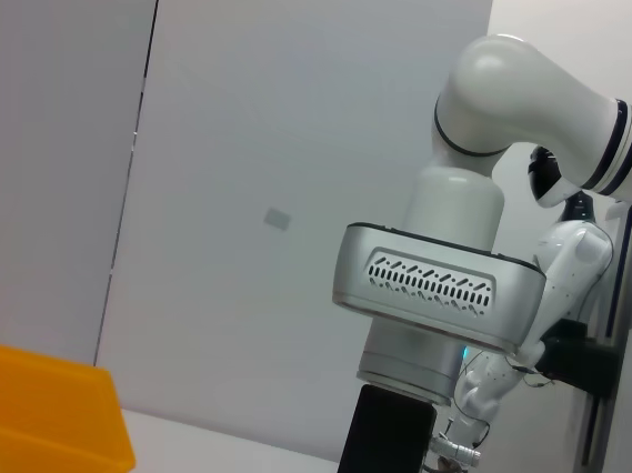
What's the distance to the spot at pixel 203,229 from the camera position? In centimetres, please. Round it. Roughly 82 centimetres from the viewpoint.
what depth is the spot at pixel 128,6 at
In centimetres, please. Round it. Roughly 81 centimetres from the viewpoint.
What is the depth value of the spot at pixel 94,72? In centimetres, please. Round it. Around 77 centimetres.
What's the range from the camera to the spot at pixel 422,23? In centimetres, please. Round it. The spot at pixel 422,23 sits about 78 centimetres away.
